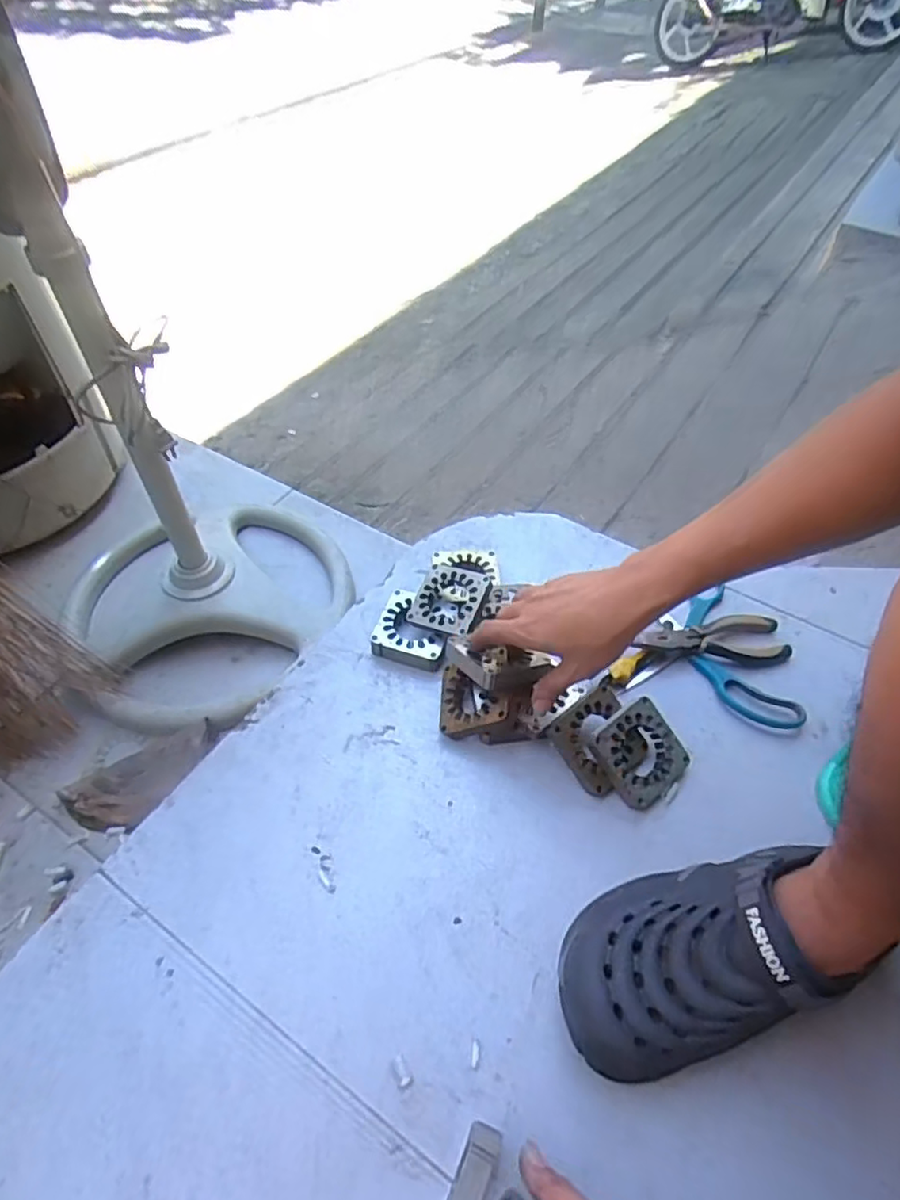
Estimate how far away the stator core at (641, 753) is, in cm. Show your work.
Edge pixels: (612, 715), (668, 795)
Actual span ≈ 8.9 cm
Apparent span = √((668 - 612)² + (795 - 715)²) = 98 px
Focal length ≈ 640 px
Distance from the camera = focal length × actual span / apparent span = 640 × 8.9 / 98 = 58.1 cm
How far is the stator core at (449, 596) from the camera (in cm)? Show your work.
Edge pixels: (414, 599), (481, 620)
Actual span ≈ 7.3 cm
Apparent span = √((481 - 414)² + (620 - 599)²) = 70 px
Distance from the camera = focal length × actual span / apparent span = 640 × 7.3 / 70 = 66.7 cm
